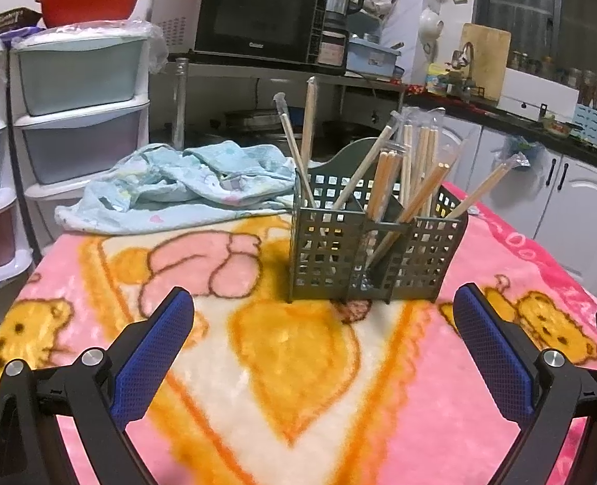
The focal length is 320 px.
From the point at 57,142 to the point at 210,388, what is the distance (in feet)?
2.101

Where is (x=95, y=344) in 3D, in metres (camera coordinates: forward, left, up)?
(0.237, 0.184, -0.097)

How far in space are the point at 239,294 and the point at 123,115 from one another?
0.564m

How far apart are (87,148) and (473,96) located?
195.1 cm

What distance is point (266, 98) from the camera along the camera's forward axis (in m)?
1.288

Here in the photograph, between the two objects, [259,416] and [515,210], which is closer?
[259,416]

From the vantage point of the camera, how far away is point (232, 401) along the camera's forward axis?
221mm

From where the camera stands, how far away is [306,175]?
32.0 cm

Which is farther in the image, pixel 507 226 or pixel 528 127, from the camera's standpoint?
pixel 528 127

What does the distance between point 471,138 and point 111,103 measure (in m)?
1.421

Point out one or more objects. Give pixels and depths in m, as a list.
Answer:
- pink cartoon blanket [299, 394]: 0.235 m
- crumpled light blue cloth [185, 186]: 0.468 m
- dark grey lattice utensil holder [374, 248]: 0.312 m
- microwave [263, 13]: 0.689 m

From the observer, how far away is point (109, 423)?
0.163 ft

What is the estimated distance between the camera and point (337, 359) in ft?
0.883

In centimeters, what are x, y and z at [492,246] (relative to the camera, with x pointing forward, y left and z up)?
(47.8, -33.1, -1.5)

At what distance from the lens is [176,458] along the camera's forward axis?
0.560 feet

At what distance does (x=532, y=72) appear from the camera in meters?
1.328

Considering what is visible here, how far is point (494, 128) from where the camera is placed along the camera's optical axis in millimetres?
1179

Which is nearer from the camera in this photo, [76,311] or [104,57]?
[76,311]
